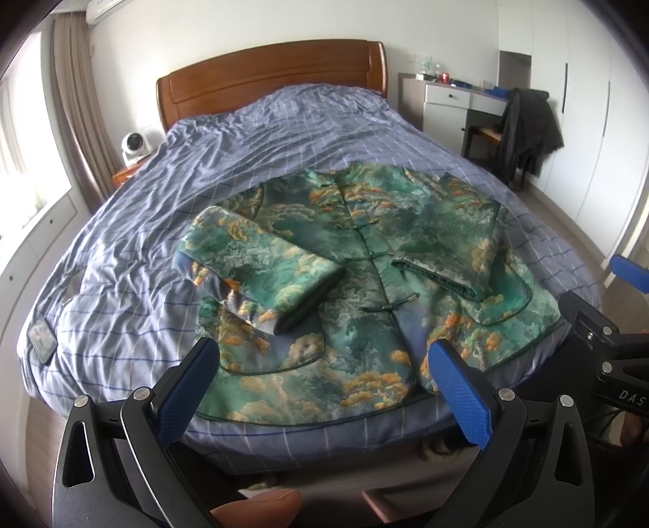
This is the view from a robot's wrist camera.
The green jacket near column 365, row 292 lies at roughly 347 millimeters from the camera.
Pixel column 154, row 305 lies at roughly 386 millimeters from the camera.
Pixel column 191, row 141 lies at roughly 1247 millimeters from the camera.
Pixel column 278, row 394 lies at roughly 264 millimeters from the camera.
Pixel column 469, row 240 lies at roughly 371 millimeters from the camera.
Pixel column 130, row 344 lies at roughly 331 millimeters from the camera.
